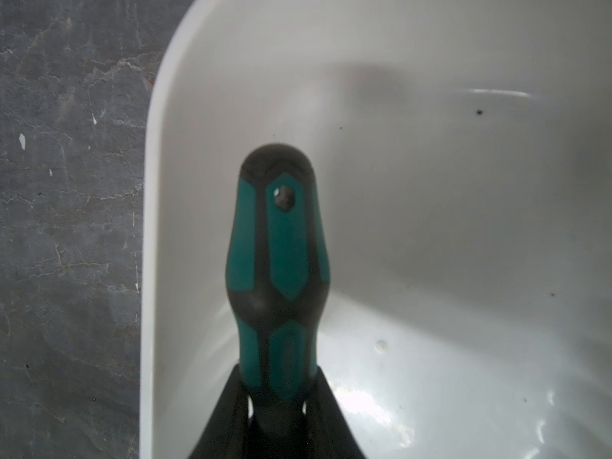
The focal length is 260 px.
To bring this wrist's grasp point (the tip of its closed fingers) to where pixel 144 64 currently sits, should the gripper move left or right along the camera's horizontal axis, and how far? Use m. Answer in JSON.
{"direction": "left", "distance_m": 0.083}

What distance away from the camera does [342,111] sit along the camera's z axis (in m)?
0.117

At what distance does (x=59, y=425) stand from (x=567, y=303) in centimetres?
34.0

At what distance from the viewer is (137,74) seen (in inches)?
5.58

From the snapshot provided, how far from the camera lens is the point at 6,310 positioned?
0.192 meters

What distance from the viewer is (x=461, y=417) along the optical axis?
4.96 inches

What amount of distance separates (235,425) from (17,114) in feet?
0.813

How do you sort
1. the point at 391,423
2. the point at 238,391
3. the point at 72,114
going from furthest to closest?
the point at 72,114 → the point at 391,423 → the point at 238,391

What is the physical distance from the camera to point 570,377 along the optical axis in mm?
115

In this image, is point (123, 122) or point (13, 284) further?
point (13, 284)

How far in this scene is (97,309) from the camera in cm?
17.0

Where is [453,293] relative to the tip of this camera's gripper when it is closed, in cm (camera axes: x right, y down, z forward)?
(7.4, -2.4, 2.6)

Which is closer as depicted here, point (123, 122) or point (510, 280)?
point (510, 280)

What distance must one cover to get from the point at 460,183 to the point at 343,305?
2.84 inches

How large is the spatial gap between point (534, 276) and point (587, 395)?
5.0 cm

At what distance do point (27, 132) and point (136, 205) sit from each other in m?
0.105

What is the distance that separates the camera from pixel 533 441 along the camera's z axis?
0.120 meters

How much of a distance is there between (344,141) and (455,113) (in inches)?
1.75

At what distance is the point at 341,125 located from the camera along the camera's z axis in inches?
4.64

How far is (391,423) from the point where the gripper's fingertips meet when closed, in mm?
77

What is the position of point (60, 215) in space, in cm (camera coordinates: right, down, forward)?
(-17.5, -1.0, 16.7)

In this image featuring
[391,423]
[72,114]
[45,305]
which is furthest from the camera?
[45,305]

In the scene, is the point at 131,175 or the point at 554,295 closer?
the point at 554,295

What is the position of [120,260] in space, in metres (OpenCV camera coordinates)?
(-0.124, 0.019, 0.160)

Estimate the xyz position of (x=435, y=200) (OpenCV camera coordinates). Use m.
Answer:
(0.055, -0.012, 0.116)

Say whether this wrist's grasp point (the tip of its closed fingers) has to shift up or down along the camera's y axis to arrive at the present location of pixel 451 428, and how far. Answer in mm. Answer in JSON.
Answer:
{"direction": "down", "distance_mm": 37}

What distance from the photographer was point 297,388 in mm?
64
